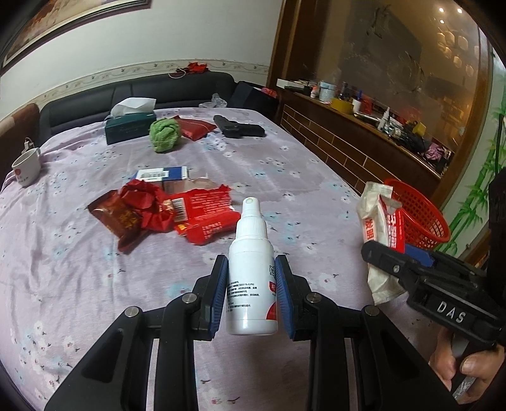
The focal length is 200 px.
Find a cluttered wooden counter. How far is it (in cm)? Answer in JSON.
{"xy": [379, 126], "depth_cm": 60.0}
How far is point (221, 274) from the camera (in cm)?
10.0
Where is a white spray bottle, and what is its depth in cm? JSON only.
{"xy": [251, 271], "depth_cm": 10.1}
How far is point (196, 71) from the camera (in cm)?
122.2
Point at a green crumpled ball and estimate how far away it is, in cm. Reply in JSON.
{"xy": [164, 134], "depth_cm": 34.6}
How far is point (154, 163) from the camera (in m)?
0.33
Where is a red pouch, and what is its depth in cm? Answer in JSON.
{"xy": [196, 126], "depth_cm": 45.1}
